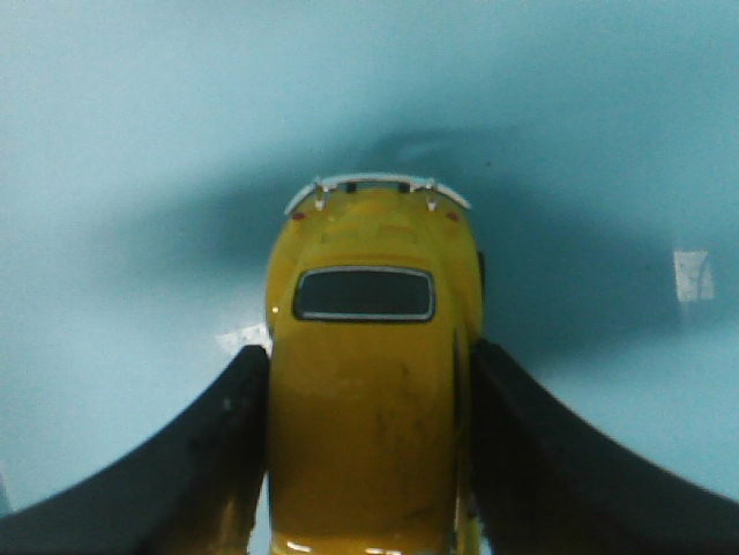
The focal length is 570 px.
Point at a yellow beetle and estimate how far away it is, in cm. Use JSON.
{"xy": [375, 283], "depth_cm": 10.2}
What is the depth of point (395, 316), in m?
0.10
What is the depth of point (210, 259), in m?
0.14
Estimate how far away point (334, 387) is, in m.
0.10
